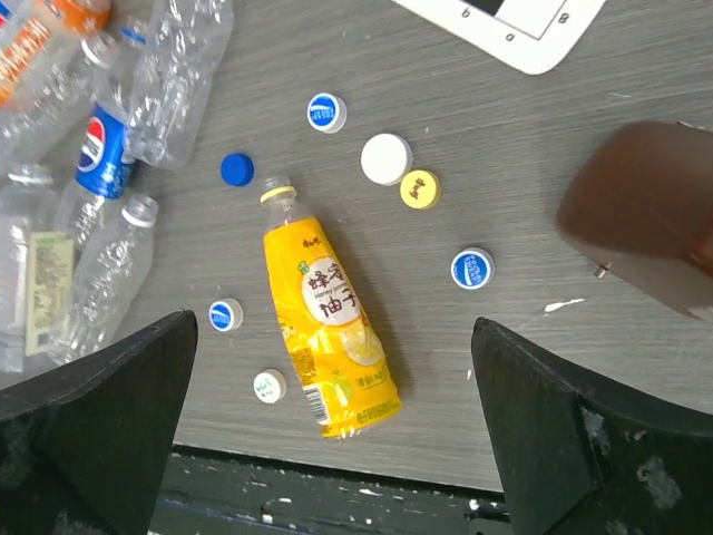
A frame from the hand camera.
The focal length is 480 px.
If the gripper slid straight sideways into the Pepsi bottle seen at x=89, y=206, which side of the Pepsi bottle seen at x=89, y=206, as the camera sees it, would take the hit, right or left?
Right.
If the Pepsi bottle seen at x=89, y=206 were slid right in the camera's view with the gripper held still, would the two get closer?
Yes.
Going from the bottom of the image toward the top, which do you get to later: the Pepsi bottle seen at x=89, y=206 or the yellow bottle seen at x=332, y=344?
The Pepsi bottle.
